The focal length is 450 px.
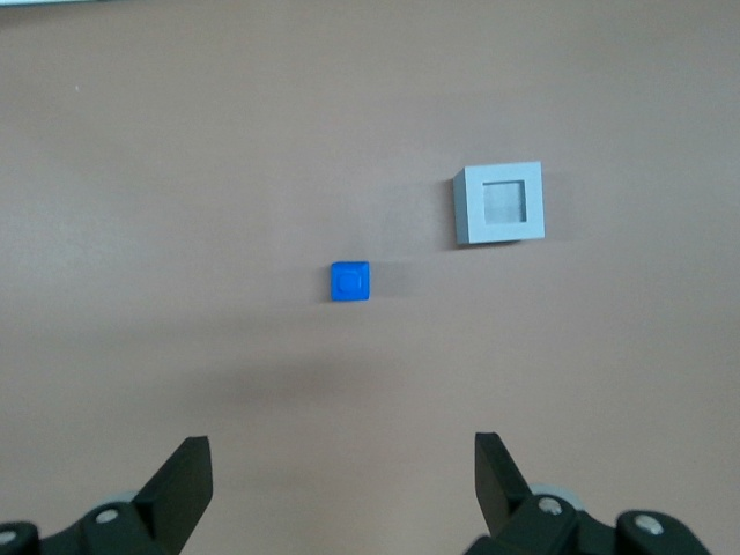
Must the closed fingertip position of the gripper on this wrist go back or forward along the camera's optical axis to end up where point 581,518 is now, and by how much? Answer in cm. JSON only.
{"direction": "back", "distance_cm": 6.0}

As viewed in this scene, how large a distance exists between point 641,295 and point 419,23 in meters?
0.479

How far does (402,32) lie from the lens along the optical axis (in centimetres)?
59.5

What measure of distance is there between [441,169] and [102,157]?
0.462 meters

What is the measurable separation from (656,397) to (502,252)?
0.299 metres

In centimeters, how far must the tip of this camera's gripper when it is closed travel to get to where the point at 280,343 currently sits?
47.9

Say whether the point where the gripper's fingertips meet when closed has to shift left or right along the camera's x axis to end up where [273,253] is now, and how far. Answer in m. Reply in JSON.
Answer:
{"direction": "left", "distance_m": 0.129}

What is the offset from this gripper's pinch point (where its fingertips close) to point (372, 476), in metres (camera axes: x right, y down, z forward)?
(0.006, 0.227, 0.470)

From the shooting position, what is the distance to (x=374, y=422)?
621 mm

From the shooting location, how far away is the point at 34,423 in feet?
2.037

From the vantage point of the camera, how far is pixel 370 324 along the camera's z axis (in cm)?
61.5

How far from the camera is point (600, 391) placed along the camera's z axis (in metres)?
0.618

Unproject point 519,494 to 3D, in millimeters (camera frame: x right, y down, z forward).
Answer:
(34, 51, 104)

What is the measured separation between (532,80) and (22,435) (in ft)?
2.827

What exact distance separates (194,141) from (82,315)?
287 millimetres

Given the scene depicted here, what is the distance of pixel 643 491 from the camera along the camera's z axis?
625mm

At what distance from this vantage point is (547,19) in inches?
23.41

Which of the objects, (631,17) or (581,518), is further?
(631,17)

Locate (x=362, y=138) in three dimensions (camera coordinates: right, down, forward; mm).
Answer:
(-17, -190, 602)

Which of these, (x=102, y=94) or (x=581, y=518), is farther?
(x=102, y=94)

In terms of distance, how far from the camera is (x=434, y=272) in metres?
0.611

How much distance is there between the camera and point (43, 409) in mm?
620

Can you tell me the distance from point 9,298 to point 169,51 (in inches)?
16.00

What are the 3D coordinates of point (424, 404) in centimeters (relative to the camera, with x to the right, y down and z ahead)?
(6.9, 17.5, 62.0)
